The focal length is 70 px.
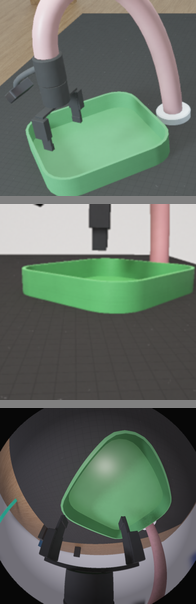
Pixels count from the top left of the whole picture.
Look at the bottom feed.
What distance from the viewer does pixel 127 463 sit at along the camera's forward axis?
13.8 centimetres

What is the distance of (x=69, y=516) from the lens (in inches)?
8.08

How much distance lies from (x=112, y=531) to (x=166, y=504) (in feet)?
0.869

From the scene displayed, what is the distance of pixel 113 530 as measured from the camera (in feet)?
1.028

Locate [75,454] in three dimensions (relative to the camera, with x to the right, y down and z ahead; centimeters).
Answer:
(-5.4, -12.3, 13.0)

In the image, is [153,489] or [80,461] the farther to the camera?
[153,489]

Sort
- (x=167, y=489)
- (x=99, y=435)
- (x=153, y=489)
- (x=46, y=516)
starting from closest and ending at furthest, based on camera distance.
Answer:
1. (x=99, y=435)
2. (x=167, y=489)
3. (x=153, y=489)
4. (x=46, y=516)

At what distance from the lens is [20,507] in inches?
44.56

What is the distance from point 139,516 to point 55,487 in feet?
1.103

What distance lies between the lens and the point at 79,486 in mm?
184

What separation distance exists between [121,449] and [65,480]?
0.168 metres

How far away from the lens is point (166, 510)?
17.3cm

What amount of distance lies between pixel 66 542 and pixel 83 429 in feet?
9.596

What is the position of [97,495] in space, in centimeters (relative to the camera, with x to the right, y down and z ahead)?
(-0.3, -2.9, 20.3)

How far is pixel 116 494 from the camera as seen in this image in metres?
0.197

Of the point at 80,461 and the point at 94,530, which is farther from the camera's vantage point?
the point at 94,530

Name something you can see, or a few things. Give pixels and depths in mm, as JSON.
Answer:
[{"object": "bin", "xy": [118, 486], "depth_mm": 181}]

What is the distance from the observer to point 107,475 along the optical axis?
163 millimetres
